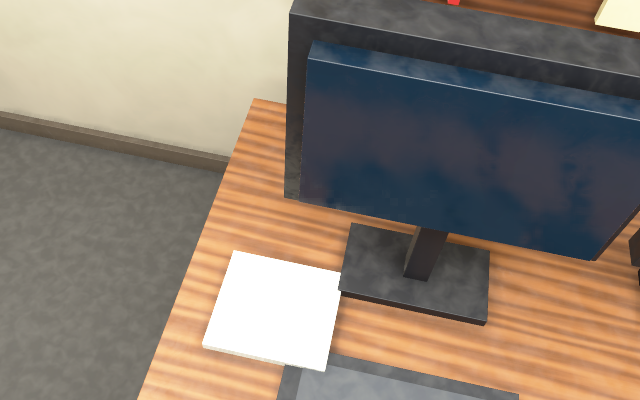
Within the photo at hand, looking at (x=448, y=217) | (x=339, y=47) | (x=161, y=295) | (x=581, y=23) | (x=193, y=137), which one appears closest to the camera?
(x=339, y=47)

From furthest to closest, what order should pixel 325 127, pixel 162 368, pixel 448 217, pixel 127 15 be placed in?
pixel 127 15 > pixel 162 368 > pixel 448 217 > pixel 325 127

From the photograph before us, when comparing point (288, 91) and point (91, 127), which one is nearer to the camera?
point (288, 91)

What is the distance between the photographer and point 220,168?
8.479 ft

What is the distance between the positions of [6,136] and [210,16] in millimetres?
1289

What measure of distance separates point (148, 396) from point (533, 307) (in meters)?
0.923

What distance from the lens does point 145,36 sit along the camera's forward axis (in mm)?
2103

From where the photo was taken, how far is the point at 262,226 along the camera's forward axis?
1.535 meters

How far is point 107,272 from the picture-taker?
7.517 feet

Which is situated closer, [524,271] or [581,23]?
[524,271]

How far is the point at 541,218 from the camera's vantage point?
42.13 inches

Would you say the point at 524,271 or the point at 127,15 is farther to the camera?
the point at 127,15

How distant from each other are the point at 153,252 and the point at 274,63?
0.898 meters

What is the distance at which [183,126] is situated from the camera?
2.455 meters

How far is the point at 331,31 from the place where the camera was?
89.1cm

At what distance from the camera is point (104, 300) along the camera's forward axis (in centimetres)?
222.2

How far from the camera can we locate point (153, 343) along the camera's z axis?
2.137 m

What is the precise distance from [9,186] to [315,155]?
6.376 ft

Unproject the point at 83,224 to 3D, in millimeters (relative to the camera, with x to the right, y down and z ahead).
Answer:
(-966, 100, 2411)

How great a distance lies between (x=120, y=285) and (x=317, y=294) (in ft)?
3.778

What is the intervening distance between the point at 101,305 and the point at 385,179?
1.536m

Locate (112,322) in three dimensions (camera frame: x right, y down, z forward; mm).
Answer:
(-764, 451, 2173)

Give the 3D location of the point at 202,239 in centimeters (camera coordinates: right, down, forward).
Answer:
(-29.9, 10.0, 150.0)
